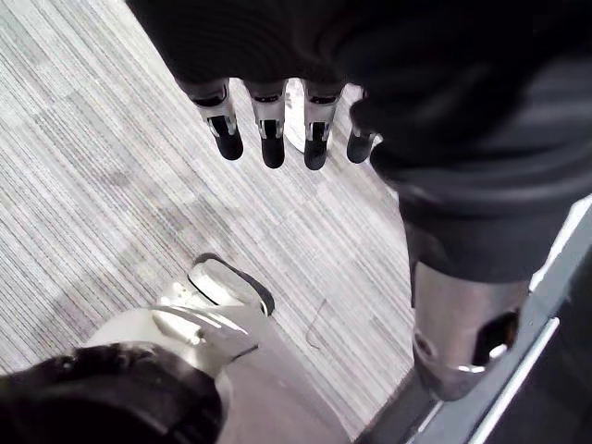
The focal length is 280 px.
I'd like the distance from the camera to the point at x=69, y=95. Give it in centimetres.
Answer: Roughly 55 cm from the viewpoint.
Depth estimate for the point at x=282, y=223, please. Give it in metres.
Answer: 0.63 m from the camera.
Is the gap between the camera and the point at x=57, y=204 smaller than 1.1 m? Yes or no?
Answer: yes
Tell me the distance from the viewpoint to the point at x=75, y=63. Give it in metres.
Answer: It's about 0.56 m away.
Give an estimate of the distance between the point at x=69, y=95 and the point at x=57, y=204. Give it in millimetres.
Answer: ~217 mm
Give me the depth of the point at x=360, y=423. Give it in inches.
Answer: Roughly 24 in from the viewpoint.
